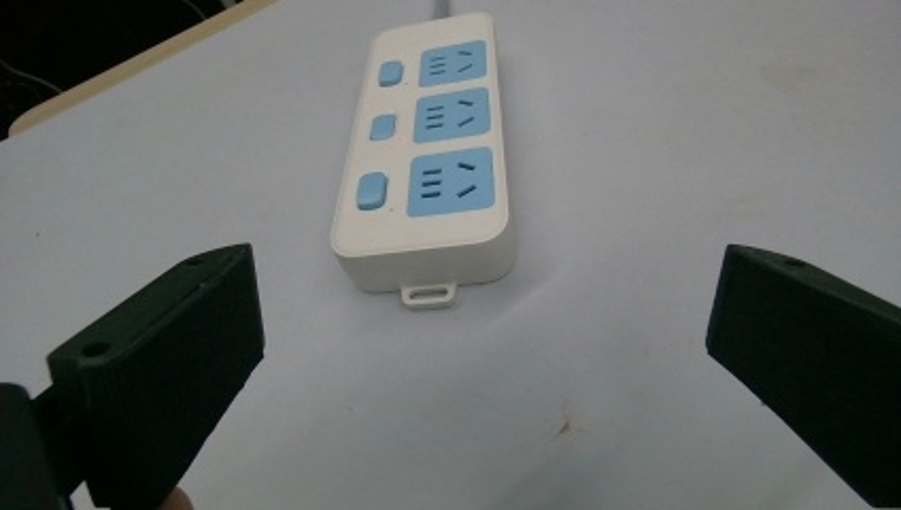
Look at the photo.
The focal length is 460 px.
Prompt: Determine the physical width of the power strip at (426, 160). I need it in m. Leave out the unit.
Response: 0.068

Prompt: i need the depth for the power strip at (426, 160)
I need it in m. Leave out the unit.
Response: 0.194

